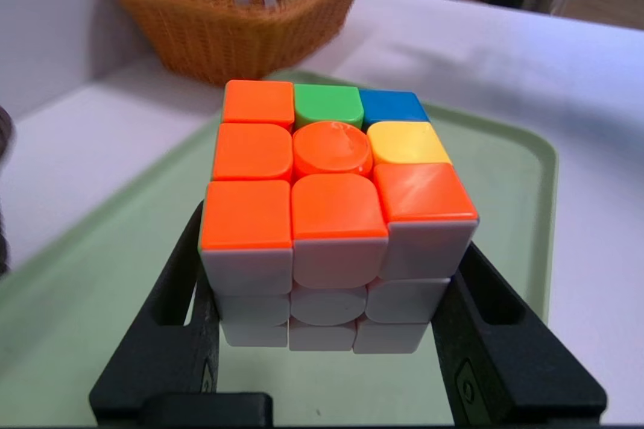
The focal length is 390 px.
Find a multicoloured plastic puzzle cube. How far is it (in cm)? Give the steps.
Position in the image: (341, 219)
Edges: (204, 209), (474, 230)
Size in pixels = √((474 − 204)² + (230 − 209)²) = 271 px
Actual size ≈ 5.5 cm
Depth = focal length × actual size ÷ size in pixels = 390 × 5.5 ÷ 271 = 7.9 cm
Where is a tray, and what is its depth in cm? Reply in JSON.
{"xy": [6, 366], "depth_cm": 18.9}
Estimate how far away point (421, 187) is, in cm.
8.2
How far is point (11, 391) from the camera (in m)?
0.182
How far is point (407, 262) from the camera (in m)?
0.085
